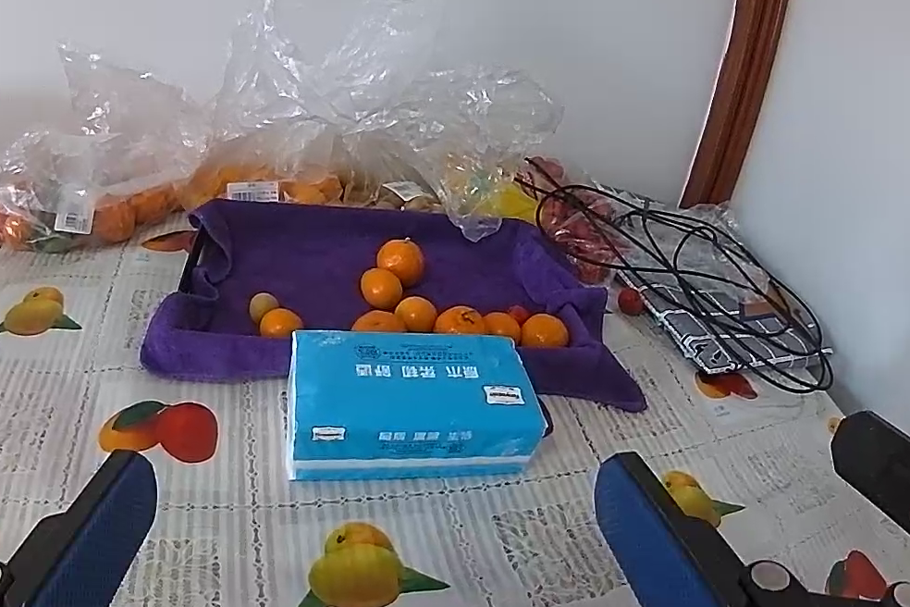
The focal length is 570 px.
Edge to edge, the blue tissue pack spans 94 millimeters.
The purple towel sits 552 millimeters from the camera.
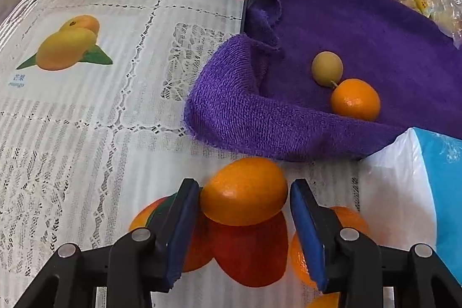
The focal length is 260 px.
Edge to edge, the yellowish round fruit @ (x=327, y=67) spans 23 millimeters.
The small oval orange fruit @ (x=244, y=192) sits 103 millimeters from the camera.
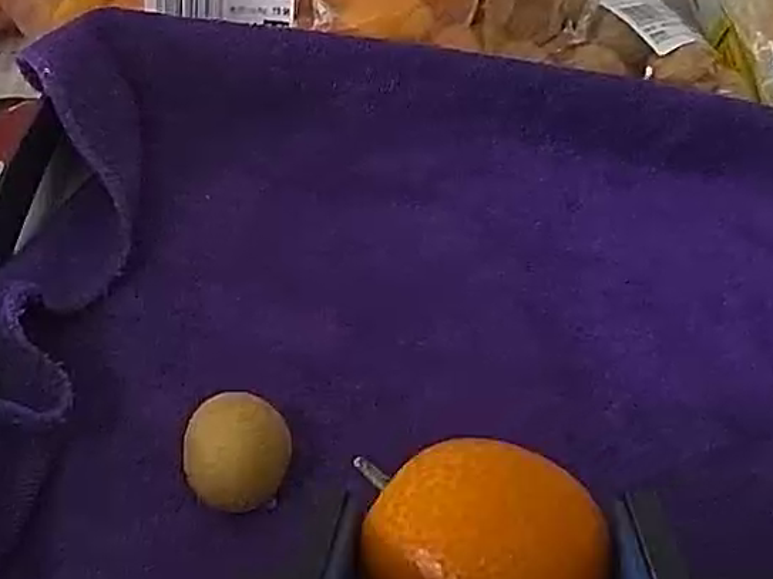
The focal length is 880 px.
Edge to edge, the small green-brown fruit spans 24 millimeters.
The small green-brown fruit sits 176 millimeters from the camera.
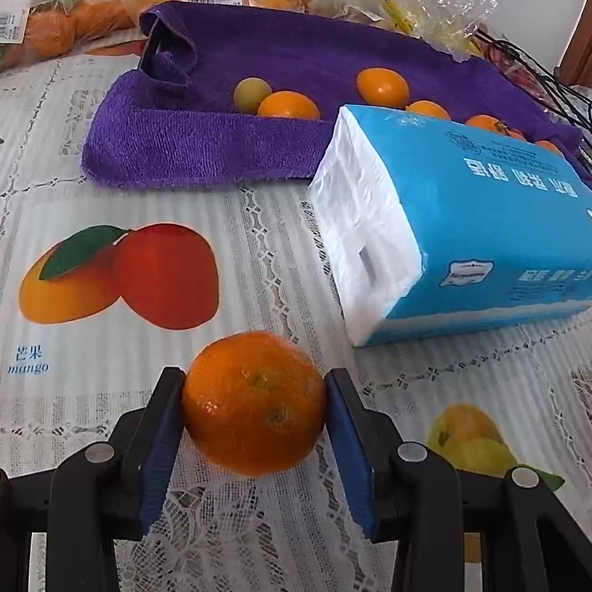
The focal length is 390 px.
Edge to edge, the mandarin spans 39 millimeters.
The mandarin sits 93 millimeters from the camera.
